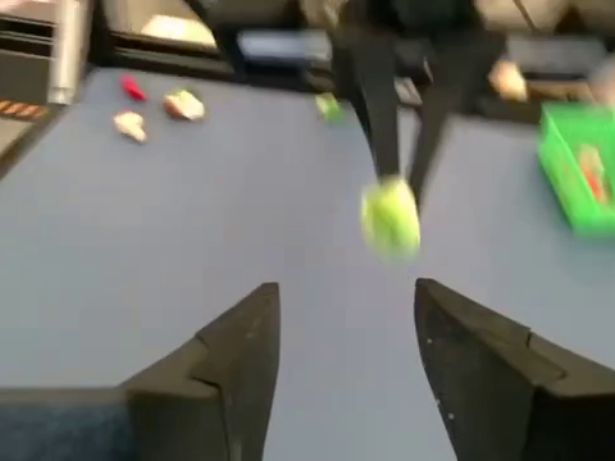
**Question:** I need to know if the point at <28, 360> is closer than 10 cm to the camera. Answer in JSON.
**Answer:** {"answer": false}

**Question:** I need to know which of the point at <37, 219> and the point at <515, 360> is farther from the camera. Answer in JSON.
**Answer:** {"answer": "point at <37, 219>"}

**Question:** distance the point at <37, 219> and the point at <28, 360>
(in cm) Roughly is fine. Answer in JSON.
**Answer:** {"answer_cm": 14}

